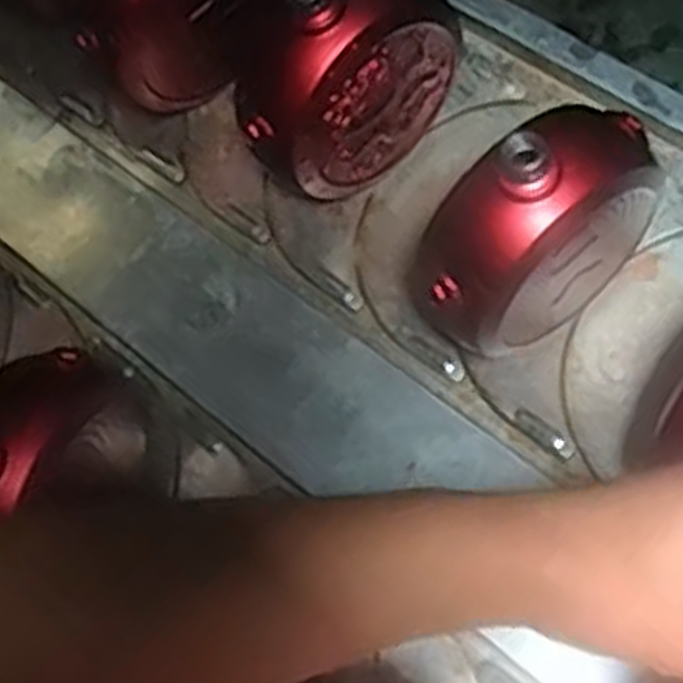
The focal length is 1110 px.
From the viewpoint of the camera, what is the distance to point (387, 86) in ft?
1.999

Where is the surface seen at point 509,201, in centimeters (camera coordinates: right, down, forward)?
(7.9, -6.6, 51.5)

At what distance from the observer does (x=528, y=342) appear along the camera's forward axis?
1.971 ft

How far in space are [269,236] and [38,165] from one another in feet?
0.559

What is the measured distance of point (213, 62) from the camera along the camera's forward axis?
26.92 inches

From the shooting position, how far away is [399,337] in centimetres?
65.7

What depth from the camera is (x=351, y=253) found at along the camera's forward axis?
0.679 m

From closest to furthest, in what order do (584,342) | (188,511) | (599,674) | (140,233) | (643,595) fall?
(643,595), (188,511), (599,674), (584,342), (140,233)

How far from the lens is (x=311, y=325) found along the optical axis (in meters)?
0.651

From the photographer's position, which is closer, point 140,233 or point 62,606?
point 62,606

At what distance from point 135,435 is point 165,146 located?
0.677 feet

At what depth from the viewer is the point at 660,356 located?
61.4 centimetres

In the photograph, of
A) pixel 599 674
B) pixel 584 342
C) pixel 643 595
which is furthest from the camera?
pixel 584 342

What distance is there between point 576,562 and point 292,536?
87mm

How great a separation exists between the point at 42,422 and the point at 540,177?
26.6 cm

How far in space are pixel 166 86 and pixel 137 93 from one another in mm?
19

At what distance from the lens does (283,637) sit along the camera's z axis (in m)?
0.340

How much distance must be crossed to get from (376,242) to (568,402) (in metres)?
0.156

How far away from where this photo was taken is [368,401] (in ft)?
2.072

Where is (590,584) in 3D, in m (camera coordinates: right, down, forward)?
(0.074, 0.072, 0.330)

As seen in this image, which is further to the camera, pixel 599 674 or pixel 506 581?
pixel 599 674

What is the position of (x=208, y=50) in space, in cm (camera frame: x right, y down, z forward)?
(-8.2, -17.8, 67.4)

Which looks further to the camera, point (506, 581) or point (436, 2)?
point (436, 2)
